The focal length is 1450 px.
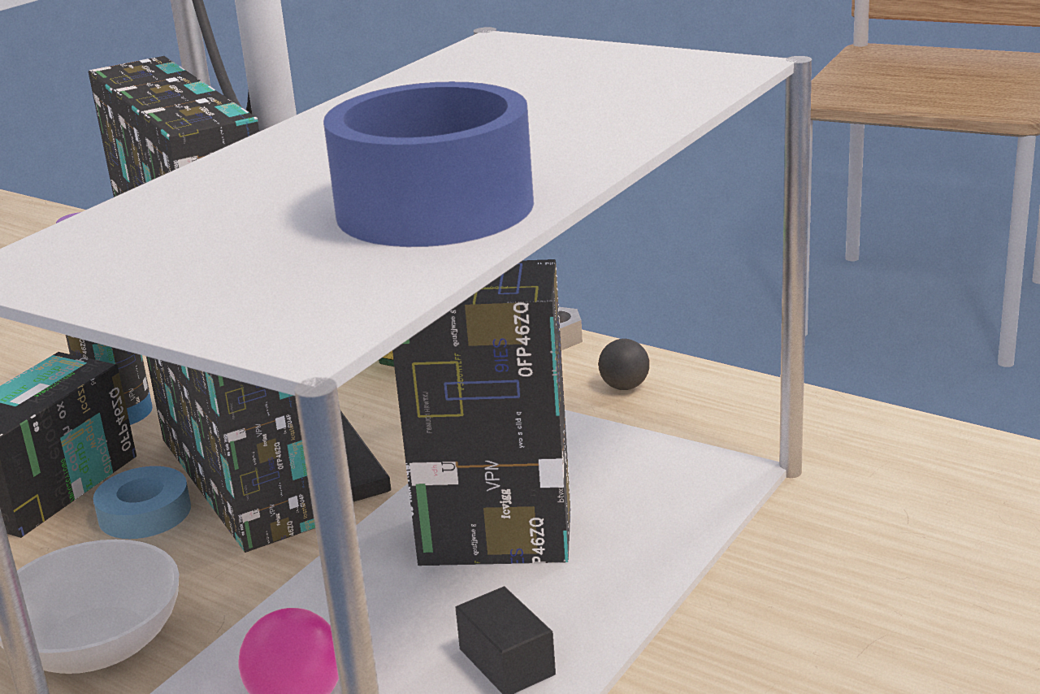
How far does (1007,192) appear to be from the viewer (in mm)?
3354

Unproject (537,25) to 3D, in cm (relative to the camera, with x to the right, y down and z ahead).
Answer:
(6.1, -111.4, 502.7)

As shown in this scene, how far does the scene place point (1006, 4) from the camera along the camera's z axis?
271.3cm

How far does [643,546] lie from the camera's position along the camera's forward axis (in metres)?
0.923

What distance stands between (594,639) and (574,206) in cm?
28.8

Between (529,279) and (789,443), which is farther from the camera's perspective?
(789,443)

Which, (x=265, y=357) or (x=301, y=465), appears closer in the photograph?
(x=265, y=357)

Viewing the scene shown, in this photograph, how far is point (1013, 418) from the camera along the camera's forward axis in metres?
2.438

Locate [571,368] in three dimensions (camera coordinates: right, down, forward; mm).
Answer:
(41, 17, 1163)

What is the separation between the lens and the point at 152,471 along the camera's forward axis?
1.023 metres

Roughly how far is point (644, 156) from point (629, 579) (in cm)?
28.7

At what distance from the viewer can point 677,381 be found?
113.1 cm

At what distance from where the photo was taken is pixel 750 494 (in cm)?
96.9

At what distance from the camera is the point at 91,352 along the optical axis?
1093mm

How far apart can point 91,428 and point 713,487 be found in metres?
0.441

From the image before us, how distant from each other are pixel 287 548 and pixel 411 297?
1.335 ft

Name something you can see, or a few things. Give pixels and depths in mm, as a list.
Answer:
- box (488, 426): 871 mm

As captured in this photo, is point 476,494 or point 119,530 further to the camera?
point 119,530
